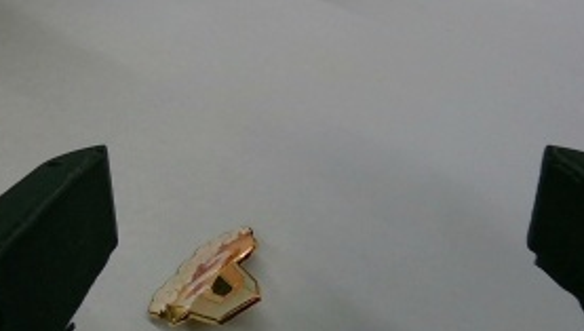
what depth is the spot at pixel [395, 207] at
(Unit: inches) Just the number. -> 6.6
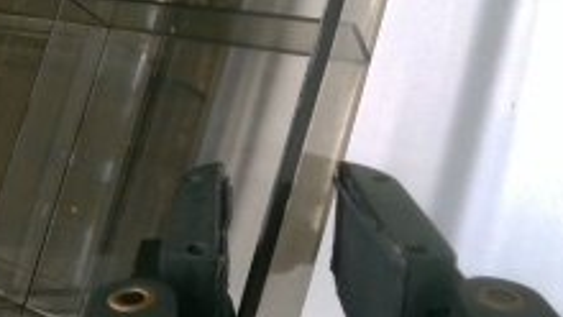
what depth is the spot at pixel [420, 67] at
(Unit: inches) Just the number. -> 7.2
